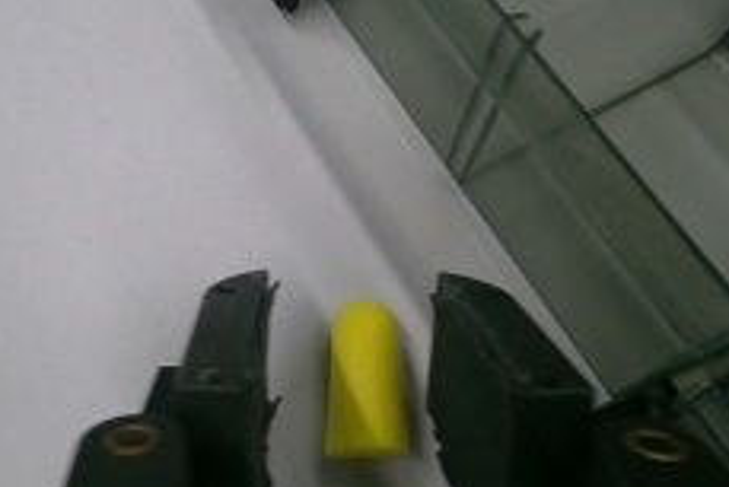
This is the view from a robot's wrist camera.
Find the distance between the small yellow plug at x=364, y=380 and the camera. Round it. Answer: approximately 11 cm
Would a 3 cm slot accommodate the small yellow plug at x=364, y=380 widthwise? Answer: yep
